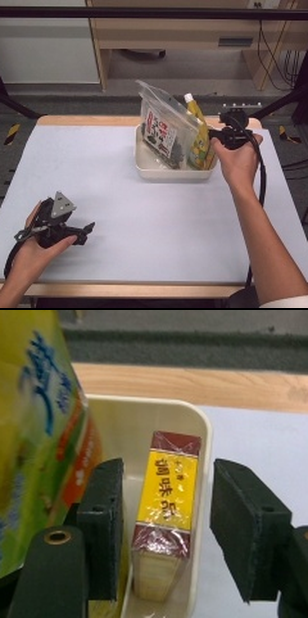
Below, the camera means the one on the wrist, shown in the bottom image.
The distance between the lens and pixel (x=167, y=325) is 132.9 centimeters.
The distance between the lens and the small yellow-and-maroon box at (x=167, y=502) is 13.3 centimeters.
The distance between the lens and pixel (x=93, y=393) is 36.2 centimeters.
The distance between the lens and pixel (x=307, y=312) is 131.7 centimeters.
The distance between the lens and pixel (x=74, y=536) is 7.0 centimeters.
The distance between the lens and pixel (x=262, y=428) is 30.2 centimeters.
